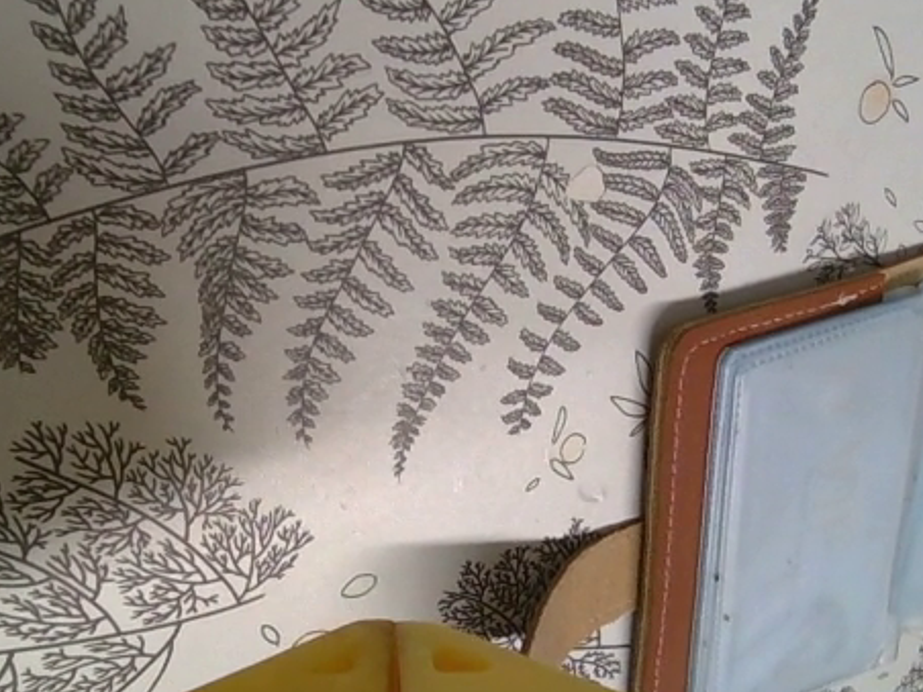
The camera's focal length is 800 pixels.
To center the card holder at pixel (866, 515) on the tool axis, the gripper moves 0.104m to the right and 0.033m down.
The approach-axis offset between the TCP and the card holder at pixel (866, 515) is 0.071m.
